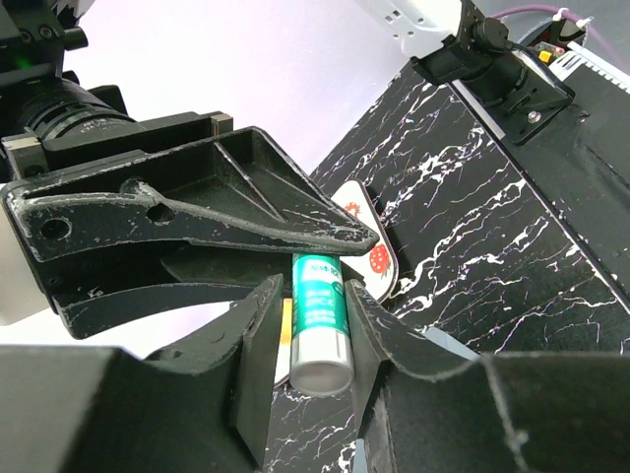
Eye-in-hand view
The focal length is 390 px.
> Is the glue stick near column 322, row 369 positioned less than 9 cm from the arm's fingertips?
yes
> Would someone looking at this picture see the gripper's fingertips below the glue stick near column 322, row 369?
no
